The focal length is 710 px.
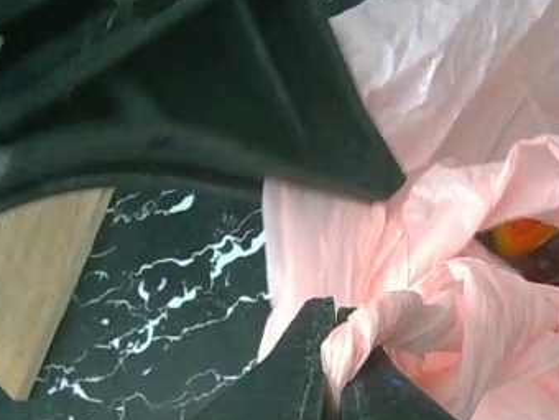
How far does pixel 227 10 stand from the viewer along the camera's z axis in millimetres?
188

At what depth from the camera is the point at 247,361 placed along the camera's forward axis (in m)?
0.512

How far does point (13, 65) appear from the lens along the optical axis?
0.512 feet

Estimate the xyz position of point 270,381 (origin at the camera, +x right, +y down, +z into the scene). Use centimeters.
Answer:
(-0.1, 2.4, 9.9)

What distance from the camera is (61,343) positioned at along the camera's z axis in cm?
62.0

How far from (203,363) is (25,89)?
40.5 cm

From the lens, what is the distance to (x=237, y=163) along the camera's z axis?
0.192 m

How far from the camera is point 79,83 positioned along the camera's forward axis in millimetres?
159

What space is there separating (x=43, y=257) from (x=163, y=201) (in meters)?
0.130

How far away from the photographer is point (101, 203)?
599 mm

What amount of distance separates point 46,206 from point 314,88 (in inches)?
18.57

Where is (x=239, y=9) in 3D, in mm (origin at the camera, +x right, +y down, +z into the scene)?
(-10, -53, 190)

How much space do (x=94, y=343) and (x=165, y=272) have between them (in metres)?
0.095

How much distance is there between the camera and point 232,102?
0.615 ft

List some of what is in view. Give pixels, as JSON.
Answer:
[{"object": "orange fruit", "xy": [518, 236]}]
